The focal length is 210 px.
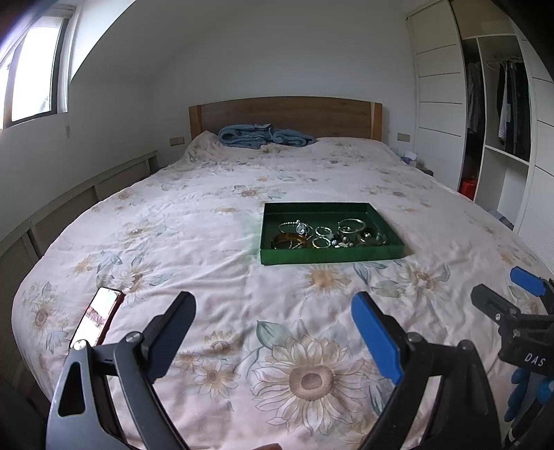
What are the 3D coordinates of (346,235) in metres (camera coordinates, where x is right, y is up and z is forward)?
(0.168, -0.005, 0.477)

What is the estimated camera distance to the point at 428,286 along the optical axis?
312 millimetres

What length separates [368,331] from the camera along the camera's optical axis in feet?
0.29

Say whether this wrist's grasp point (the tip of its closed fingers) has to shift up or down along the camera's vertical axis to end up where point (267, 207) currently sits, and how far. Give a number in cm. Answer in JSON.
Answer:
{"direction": "up", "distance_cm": 10.3}

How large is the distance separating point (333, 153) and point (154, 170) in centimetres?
178.1

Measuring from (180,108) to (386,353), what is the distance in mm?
2318

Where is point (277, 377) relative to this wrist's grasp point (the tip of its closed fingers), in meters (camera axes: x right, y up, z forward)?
(0.004, -0.137, 0.081)

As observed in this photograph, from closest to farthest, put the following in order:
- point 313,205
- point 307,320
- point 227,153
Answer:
1. point 307,320
2. point 313,205
3. point 227,153

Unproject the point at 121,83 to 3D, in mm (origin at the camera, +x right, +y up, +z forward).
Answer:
(-1338, 1306, 1140)

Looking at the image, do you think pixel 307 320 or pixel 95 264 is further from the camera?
pixel 95 264

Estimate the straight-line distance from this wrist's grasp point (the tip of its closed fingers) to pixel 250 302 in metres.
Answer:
0.21

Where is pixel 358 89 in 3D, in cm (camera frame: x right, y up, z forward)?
(81.9, 141.0, 161.7)

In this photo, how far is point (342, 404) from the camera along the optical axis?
0.559 ft

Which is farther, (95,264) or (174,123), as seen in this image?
(174,123)

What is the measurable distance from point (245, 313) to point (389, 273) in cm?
27.2

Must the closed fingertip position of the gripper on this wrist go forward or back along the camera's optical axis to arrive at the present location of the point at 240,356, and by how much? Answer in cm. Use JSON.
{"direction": "forward", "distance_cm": 11.1}

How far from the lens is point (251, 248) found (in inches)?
17.48

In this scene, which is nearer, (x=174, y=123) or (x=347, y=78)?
(x=347, y=78)

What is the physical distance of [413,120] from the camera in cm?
170.9

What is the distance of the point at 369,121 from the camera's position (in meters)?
1.71

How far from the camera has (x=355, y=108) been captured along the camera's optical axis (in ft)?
5.46

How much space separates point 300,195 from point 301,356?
559 mm

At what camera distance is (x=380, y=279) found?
348mm

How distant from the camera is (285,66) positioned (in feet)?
5.08

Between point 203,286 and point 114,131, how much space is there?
1.73 meters

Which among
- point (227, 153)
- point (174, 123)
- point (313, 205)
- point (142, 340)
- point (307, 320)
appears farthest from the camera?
point (174, 123)

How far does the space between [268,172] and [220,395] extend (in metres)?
0.95
